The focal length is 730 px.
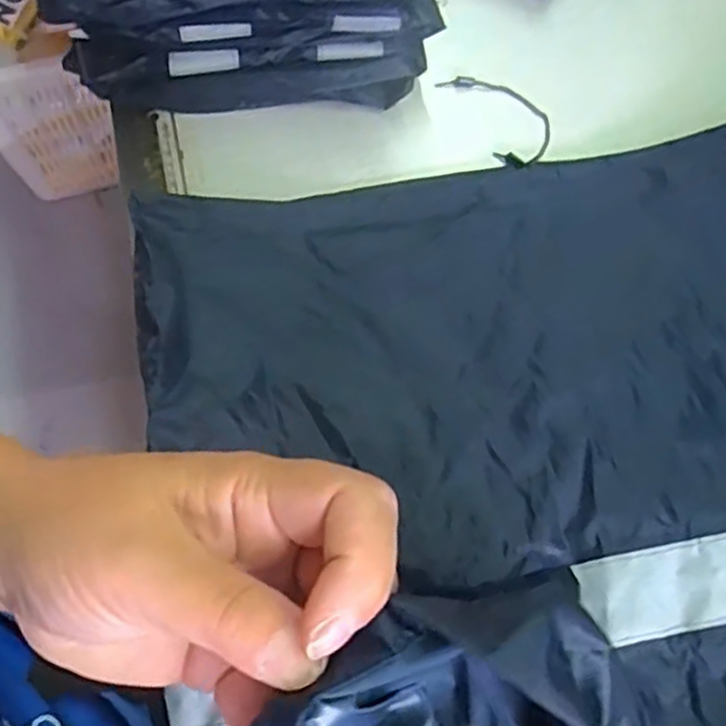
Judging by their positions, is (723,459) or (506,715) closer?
(506,715)

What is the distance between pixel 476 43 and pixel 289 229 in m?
0.252

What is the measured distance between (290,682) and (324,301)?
1.173ft

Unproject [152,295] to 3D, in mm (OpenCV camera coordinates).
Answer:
(-133, -43, 461)

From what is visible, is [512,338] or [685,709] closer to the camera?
[685,709]

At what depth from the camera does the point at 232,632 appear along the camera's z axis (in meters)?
0.173

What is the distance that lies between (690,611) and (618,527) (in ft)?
0.202

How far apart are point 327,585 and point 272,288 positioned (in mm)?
353

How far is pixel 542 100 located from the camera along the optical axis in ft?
1.971

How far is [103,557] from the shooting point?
0.176m

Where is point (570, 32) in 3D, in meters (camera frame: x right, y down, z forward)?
(0.178, -0.284, 0.628)

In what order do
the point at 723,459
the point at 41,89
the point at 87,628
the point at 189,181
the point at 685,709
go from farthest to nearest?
1. the point at 41,89
2. the point at 189,181
3. the point at 723,459
4. the point at 685,709
5. the point at 87,628

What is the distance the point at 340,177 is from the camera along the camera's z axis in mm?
567

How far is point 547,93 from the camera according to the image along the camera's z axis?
23.84 inches

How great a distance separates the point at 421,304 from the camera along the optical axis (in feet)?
1.698

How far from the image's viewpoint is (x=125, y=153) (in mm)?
571

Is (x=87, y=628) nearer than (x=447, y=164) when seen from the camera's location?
Yes

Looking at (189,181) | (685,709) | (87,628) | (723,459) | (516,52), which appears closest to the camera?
(87,628)

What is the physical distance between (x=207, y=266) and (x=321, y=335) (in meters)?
0.089

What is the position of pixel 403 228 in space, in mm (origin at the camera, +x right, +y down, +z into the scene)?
(30, -100, 541)

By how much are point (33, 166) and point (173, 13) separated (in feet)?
3.503

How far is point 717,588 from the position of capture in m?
0.443

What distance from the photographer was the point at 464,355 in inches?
19.91
